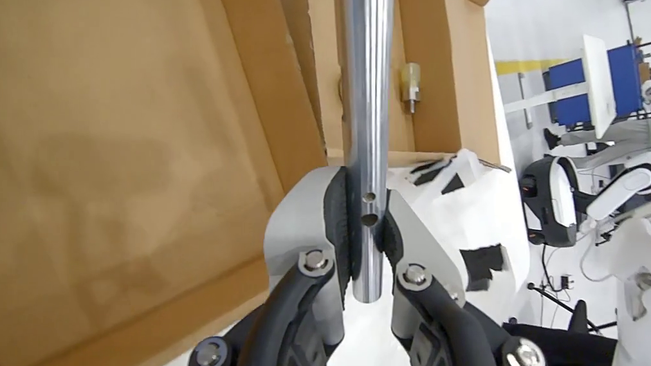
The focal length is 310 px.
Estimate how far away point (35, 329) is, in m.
0.156
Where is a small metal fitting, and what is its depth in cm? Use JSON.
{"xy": [410, 87], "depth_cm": 38.7}
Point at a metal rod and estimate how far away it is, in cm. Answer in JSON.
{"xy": [362, 13], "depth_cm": 8.5}
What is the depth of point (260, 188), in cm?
25.8
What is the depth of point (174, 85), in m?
0.216
